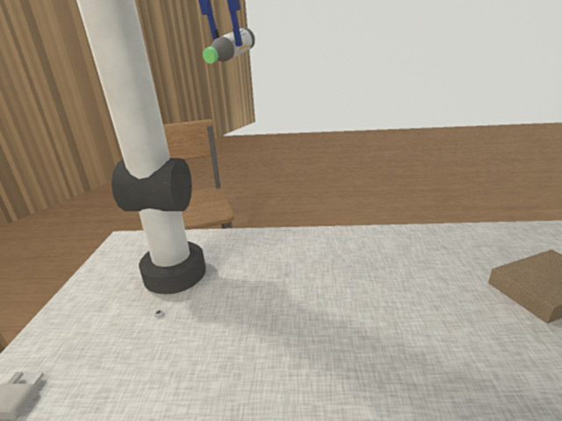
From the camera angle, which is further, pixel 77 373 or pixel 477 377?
pixel 77 373

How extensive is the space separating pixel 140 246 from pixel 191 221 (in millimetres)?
1088

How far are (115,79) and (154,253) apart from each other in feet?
0.704

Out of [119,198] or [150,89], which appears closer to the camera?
[150,89]

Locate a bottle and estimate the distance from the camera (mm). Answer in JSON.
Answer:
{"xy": [228, 46], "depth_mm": 738}

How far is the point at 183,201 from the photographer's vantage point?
431 mm

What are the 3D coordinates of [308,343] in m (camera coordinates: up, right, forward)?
(-0.145, 0.030, 0.374)

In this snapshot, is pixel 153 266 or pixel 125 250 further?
pixel 125 250

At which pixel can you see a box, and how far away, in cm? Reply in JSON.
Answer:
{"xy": [533, 283], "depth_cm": 40.5}

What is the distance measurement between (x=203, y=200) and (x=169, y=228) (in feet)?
4.740

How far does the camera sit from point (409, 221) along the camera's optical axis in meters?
2.456

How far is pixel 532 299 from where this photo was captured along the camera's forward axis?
391mm

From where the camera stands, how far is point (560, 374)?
0.326m

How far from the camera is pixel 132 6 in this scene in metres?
0.331

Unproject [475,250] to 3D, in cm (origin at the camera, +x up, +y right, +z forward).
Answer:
(-6.0, 29.1, 51.3)

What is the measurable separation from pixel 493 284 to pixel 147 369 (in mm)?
424

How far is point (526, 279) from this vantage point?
412 millimetres

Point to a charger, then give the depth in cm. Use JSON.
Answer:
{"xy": [17, 396], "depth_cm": 31.9}

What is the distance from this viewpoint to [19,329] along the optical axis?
1.698 metres

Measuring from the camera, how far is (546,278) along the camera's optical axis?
412 millimetres
